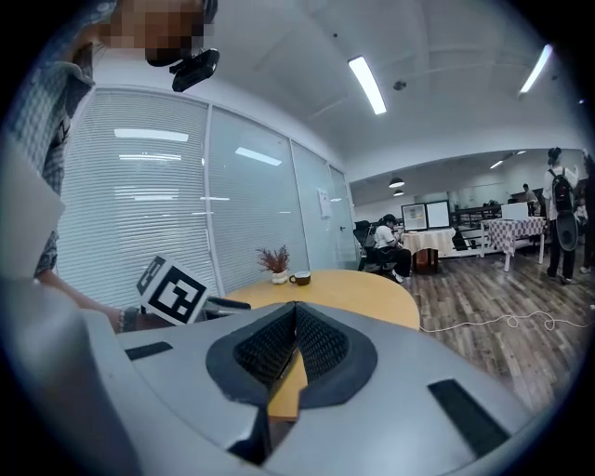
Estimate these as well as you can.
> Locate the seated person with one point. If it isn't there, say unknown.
[390, 243]
